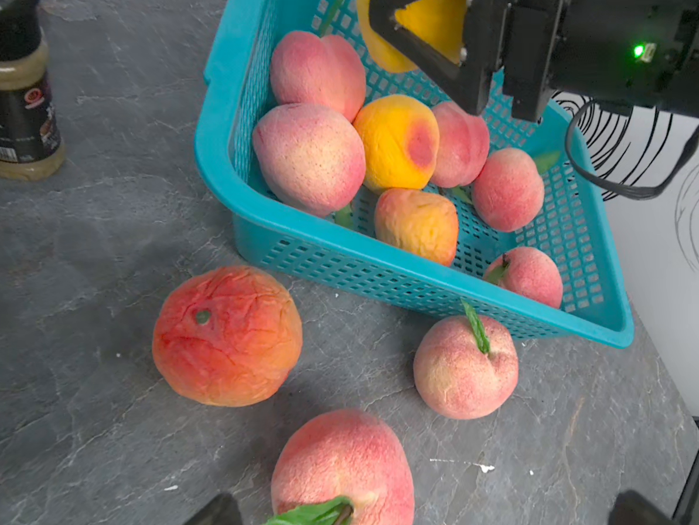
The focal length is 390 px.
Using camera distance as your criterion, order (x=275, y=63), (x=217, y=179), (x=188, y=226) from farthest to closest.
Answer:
1. (x=275, y=63)
2. (x=188, y=226)
3. (x=217, y=179)

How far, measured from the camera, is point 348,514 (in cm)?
19.1

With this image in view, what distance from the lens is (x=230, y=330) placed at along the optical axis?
0.657ft

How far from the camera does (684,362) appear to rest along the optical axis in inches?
20.98

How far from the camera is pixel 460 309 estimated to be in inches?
11.92

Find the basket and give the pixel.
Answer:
(414, 290)

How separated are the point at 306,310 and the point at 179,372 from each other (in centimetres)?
10.9

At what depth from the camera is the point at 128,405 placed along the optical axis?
0.23 metres

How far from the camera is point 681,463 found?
432 mm

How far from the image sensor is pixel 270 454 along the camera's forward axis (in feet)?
0.81

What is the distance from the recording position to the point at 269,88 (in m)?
0.34

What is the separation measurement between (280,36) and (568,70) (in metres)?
0.25

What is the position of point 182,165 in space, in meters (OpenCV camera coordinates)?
(-0.111, -0.061, 0.303)

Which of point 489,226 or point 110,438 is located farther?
point 489,226

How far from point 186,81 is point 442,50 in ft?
0.68

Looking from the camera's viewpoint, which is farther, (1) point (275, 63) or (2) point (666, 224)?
(2) point (666, 224)

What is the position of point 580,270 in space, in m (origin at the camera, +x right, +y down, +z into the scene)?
(0.229, 0.007, 0.353)

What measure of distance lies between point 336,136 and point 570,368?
34.9cm
